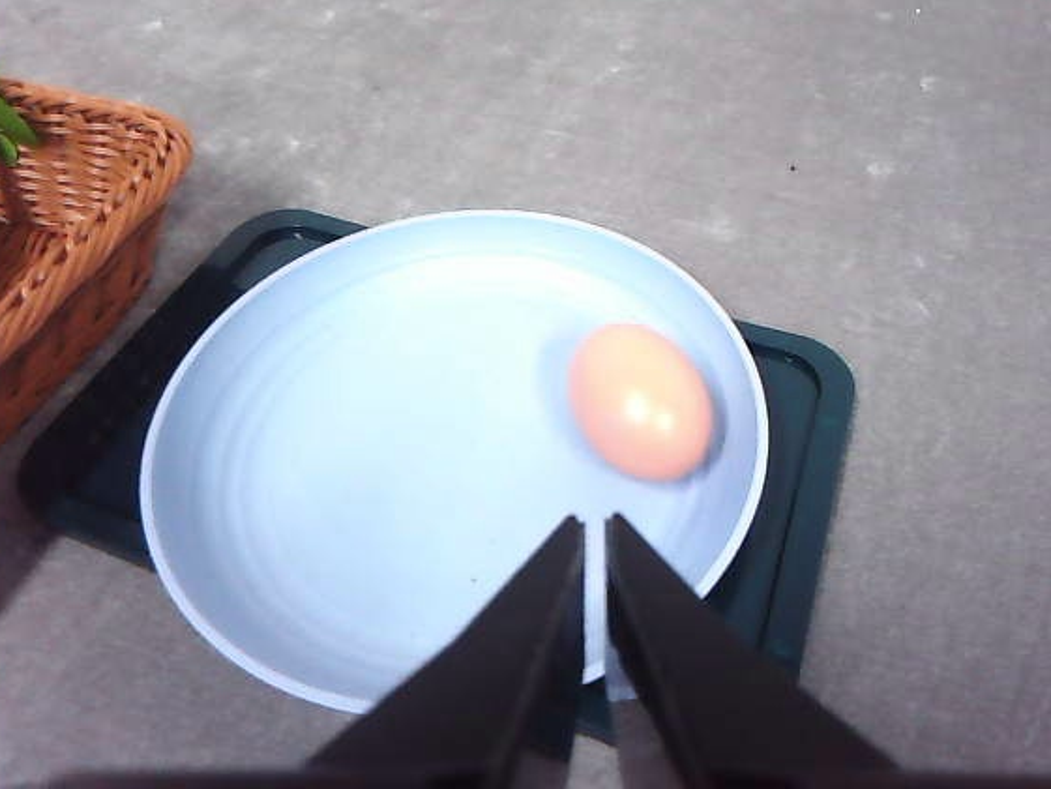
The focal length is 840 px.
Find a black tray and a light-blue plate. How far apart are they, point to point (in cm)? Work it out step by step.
Black tray: at (77, 478), depth ≈ 29.2 cm
Light-blue plate: at (364, 452), depth ≈ 29.4 cm
Gap across the image ≈ 9.8 cm
Depth gap = 29.4 − 29.2 = 0.2 cm
Distance = √(gap across the image² + depth gap²) = √(9.8² + 0.2²) = 9.8 cm
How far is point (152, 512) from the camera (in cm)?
25.3
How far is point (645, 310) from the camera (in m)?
0.323
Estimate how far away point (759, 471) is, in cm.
25.9
